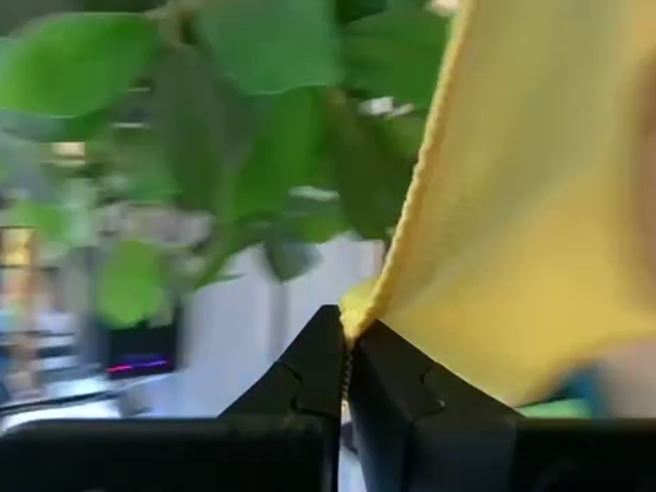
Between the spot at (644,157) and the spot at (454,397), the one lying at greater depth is the spot at (644,157).
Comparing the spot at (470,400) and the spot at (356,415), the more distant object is the spot at (356,415).
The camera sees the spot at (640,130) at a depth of 38.0 centimetres.
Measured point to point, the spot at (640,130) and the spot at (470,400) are 41.4 centimetres apart.
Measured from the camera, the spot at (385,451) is 7.1 centimetres away.
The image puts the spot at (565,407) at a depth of 39.1 centimetres.
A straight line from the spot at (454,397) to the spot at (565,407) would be 39.5 centimetres long.
